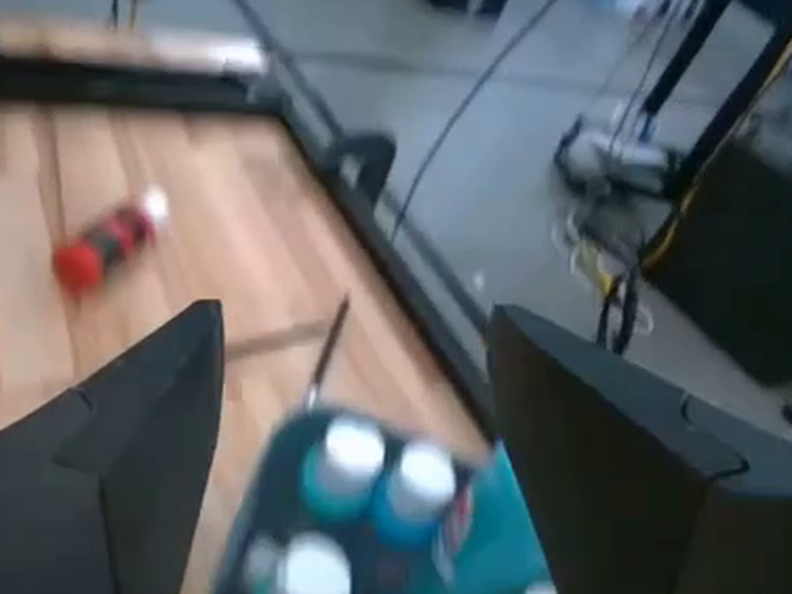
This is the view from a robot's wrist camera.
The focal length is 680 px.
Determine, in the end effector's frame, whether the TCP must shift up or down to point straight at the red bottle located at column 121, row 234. down
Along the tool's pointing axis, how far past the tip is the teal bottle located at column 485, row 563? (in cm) 12
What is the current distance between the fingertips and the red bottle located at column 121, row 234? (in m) 0.38
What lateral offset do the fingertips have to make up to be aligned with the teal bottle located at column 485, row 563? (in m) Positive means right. 0.06
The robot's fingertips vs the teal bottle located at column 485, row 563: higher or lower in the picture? higher
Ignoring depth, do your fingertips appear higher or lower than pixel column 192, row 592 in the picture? higher
